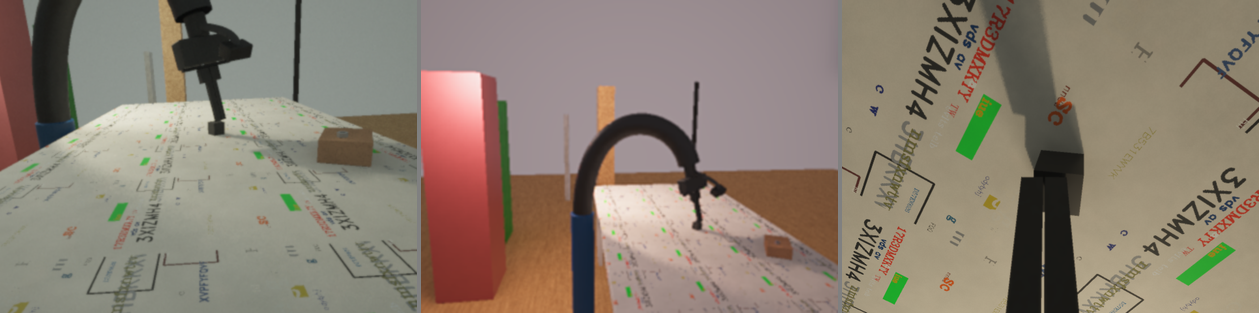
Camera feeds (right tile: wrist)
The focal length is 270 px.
the cube at column 1063, row 169 distance from viewpoint = 141 millimetres
estimated depth of pixel column 902, row 95 = 157 millimetres
depth order pixel column 1168, row 25 vs pixel column 1090, row 114 - farther = Pixel column 1090, row 114
depth at pixel column 954, row 151 = 169 millimetres
closer one (pixel column 969, row 153, pixel column 927, row 306) = Pixel column 969, row 153
distance from camera to pixel column 1122, row 268 = 194 millimetres
